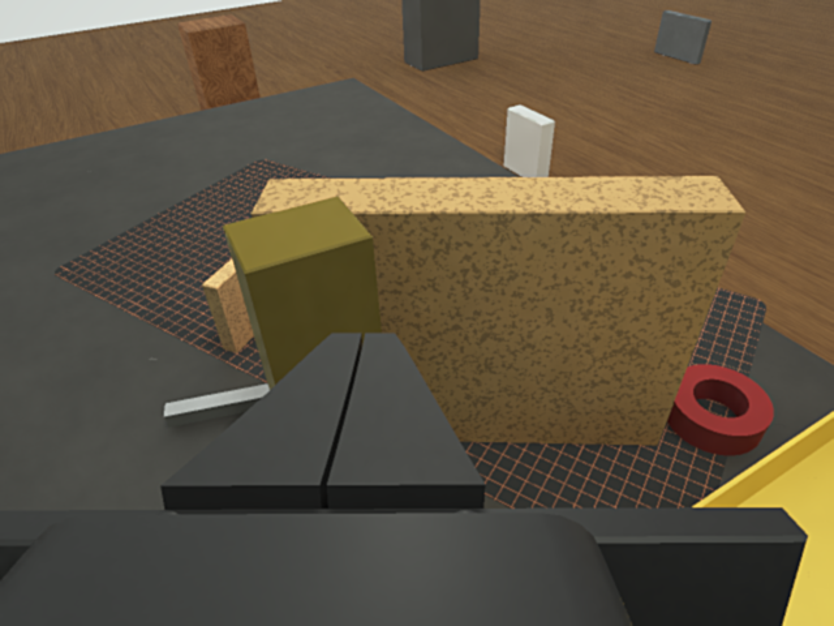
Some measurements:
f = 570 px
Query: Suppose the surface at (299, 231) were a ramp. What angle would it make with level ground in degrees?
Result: 0 deg.
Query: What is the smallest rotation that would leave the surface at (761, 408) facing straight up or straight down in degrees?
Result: 0 deg.
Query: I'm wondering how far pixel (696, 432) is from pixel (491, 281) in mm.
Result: 171 mm.
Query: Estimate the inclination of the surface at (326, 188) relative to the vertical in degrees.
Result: 90 deg.
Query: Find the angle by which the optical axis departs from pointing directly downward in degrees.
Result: 50 deg.
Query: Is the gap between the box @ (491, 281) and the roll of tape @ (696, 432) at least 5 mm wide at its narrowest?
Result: Yes.
